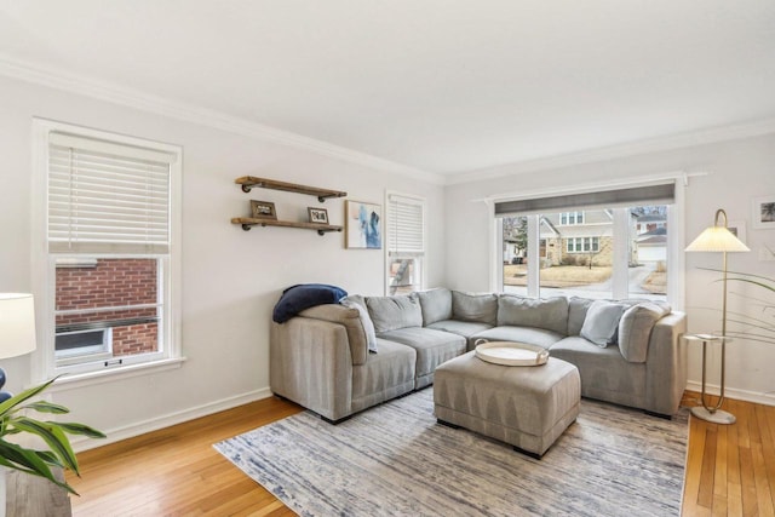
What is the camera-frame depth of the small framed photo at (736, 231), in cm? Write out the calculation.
Opposite edges: (743, 221), (743, 242)
Actual size across the line of sight ≈ 19.2 cm
Size in pixels = 242 − 221 = 21 px
Focal length ≈ 380 px
Depth = focal length × actual size ÷ size in pixels = 380 × 19.2 ÷ 21 = 347.4 cm
